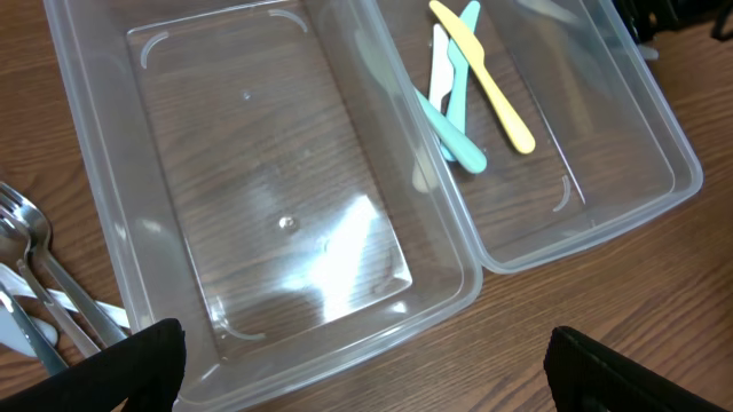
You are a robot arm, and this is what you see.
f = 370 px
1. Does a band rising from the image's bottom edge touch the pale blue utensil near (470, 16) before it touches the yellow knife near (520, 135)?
no
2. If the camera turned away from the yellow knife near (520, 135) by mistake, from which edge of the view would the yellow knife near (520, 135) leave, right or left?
right
